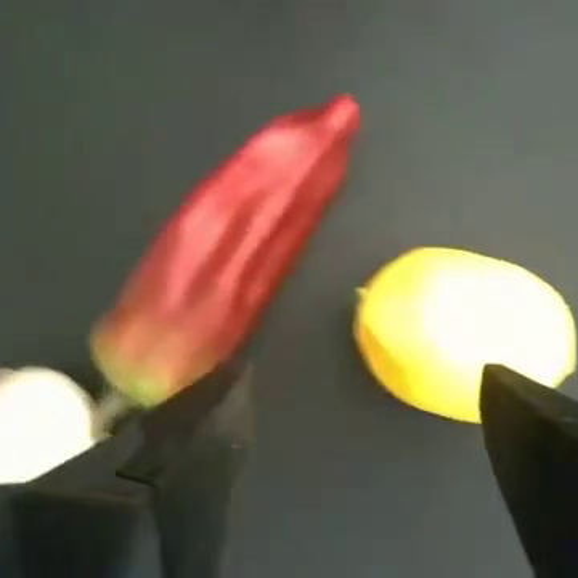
After a quarter turn to the left, which edge would the lemon located at x=466, y=328 be closer to, the top or bottom?
Answer:
top
Would shoving the lemon located at x=466, y=328 leftward bring it closer to the middle of the picture?
Answer:
yes
